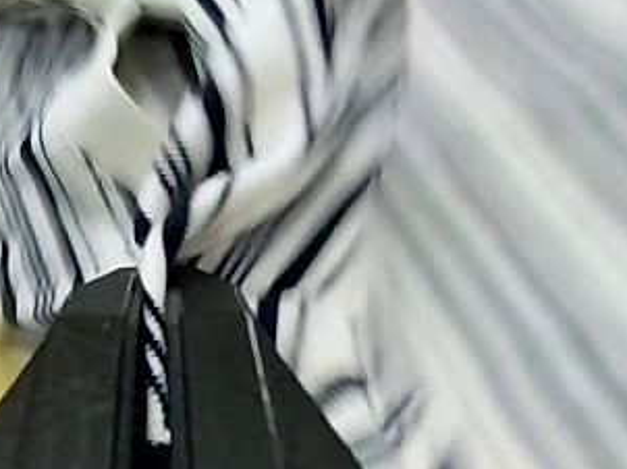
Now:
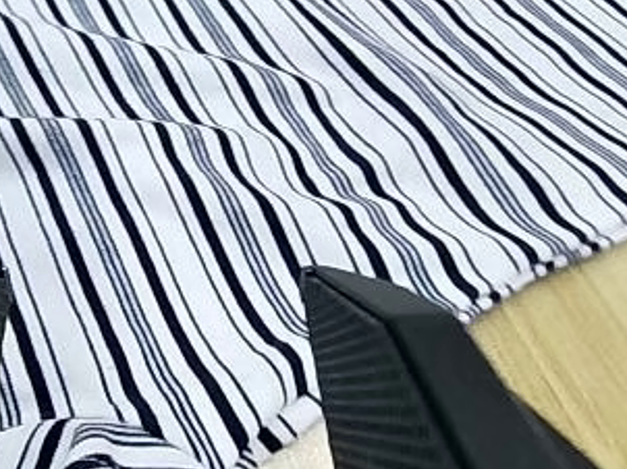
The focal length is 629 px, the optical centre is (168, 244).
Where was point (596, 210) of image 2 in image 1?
out of view
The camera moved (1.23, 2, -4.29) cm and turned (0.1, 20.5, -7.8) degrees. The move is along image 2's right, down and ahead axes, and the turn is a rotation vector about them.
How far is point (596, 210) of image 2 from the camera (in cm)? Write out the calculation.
In image 1: out of view, so can't triangulate
Depth by eye ≈ 20.2 cm
